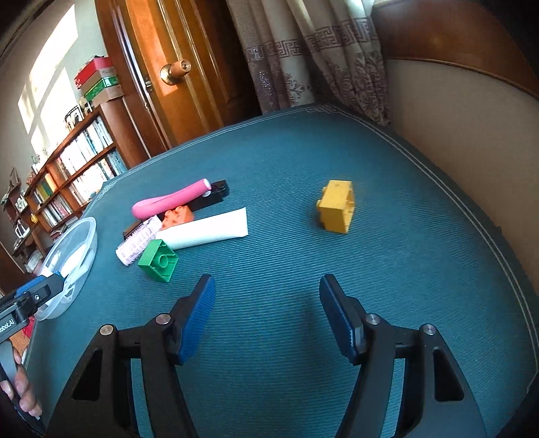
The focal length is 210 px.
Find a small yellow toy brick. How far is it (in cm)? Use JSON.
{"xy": [336, 211], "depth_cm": 14.7}
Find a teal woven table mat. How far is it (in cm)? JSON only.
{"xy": [303, 152], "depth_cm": 28.6}
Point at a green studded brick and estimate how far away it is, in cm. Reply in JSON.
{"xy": [158, 260], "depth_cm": 17.2}
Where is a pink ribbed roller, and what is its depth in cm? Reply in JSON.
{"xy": [138, 241], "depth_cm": 20.9}
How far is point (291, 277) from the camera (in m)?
0.152
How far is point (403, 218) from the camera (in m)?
0.156
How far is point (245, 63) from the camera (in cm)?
71.1
